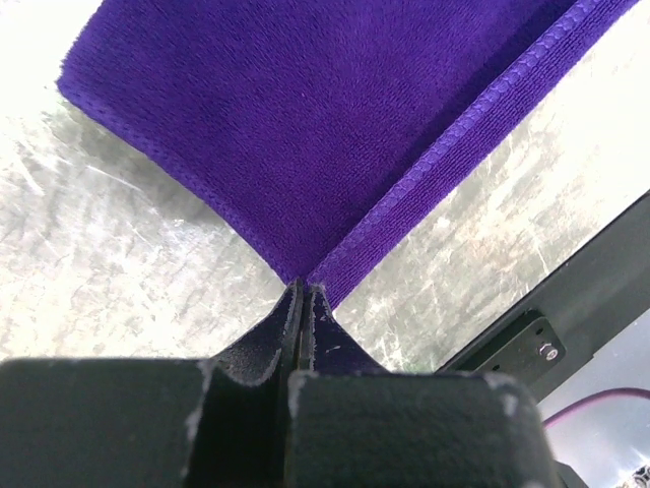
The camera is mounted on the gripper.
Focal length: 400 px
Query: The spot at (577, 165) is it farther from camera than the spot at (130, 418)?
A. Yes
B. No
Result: A.
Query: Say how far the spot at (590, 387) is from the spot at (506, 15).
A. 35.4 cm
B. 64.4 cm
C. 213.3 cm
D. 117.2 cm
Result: A.
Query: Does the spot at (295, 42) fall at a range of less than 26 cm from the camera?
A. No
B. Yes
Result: B.
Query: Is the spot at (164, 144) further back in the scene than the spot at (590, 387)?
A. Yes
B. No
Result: B.
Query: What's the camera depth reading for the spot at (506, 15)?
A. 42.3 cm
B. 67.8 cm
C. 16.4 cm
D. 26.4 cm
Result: C.
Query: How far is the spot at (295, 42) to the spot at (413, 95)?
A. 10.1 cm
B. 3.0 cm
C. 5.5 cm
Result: C.
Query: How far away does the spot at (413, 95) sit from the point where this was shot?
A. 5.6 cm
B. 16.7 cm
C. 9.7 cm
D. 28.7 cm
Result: B.
